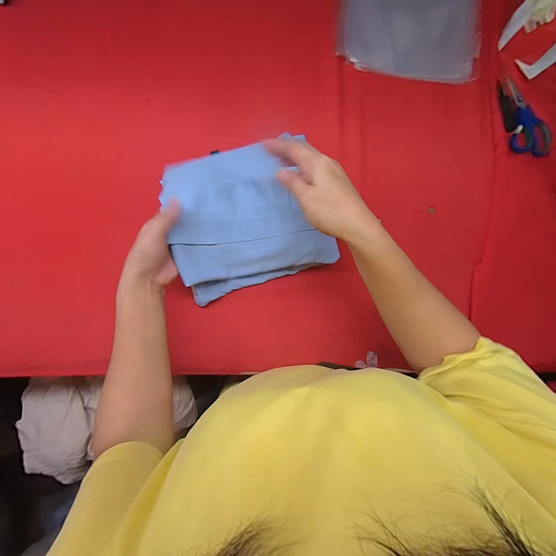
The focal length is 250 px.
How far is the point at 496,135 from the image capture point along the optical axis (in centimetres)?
45.6

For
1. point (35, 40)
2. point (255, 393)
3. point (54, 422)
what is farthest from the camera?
point (54, 422)

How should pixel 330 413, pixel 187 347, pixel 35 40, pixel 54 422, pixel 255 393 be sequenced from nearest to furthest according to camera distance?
pixel 330 413
pixel 255 393
pixel 187 347
pixel 35 40
pixel 54 422

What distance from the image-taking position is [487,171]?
1.499 feet

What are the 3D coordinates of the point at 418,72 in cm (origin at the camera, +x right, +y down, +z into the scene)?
(25.1, -36.7, 45.1)

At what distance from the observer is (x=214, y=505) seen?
0.161 metres

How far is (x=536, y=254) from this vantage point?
1.485 ft

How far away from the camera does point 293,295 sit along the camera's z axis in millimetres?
437

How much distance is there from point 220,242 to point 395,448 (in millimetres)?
306

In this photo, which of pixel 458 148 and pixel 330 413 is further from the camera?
pixel 458 148

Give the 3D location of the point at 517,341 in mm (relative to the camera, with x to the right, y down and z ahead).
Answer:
(427, 114, 450)

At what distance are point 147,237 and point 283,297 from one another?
0.232m

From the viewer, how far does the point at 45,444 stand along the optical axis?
1.801 ft

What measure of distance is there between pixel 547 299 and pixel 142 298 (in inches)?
26.21

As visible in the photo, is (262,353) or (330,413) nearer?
(330,413)

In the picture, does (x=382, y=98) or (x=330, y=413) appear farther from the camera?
(x=382, y=98)

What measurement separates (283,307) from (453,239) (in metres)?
0.330

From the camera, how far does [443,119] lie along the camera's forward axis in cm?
46.0

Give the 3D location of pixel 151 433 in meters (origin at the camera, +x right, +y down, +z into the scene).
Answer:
(-0.150, 0.185, 0.299)

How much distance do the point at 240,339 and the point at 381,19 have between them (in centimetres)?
62.8

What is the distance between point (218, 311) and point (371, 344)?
271mm

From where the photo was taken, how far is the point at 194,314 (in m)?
0.421

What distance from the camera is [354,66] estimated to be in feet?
1.467
